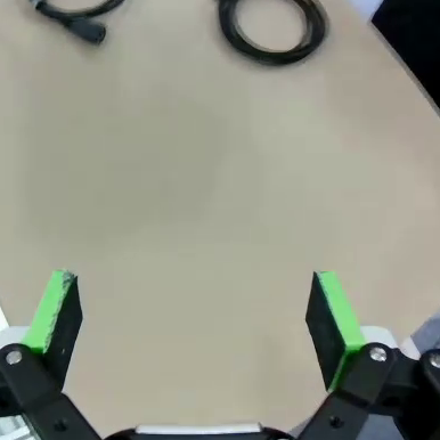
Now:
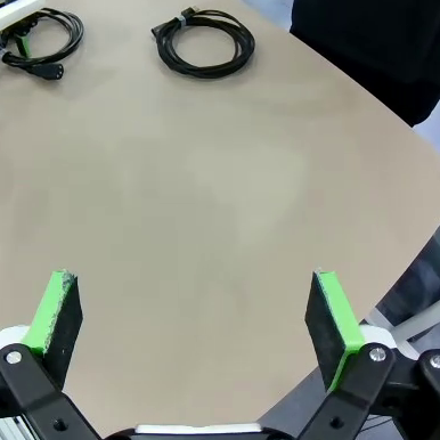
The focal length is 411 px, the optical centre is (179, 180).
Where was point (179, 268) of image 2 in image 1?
[214, 292]
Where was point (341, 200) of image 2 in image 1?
[389, 234]
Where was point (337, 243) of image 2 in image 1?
[376, 283]
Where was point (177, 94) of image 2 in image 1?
[234, 78]
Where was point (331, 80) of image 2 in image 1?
[401, 86]
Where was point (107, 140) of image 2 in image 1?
[150, 128]
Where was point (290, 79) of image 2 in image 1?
[359, 78]
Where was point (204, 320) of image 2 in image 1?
[231, 351]
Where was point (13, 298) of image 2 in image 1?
[35, 303]
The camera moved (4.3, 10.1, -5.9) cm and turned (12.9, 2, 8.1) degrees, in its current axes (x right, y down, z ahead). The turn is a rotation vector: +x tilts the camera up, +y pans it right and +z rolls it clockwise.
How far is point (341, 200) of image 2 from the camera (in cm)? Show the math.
Match in image 1: (389, 234)
Lens distortion: too large to triangulate
Depth ≈ 47.5 cm
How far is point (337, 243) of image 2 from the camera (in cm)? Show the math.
Match in image 1: (376, 283)
Lens distortion: too large to triangulate
Depth ≈ 44.3 cm
